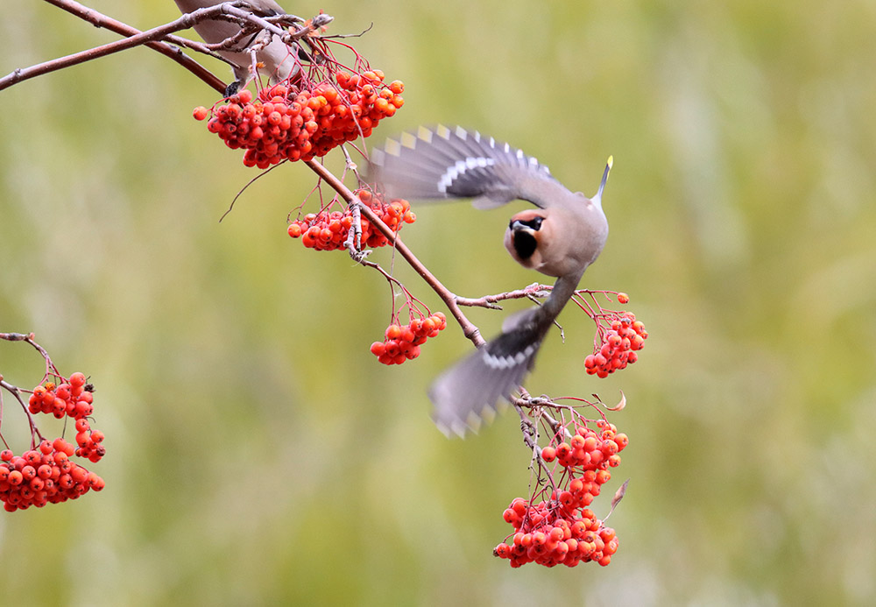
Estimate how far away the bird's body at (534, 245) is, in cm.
1080.4
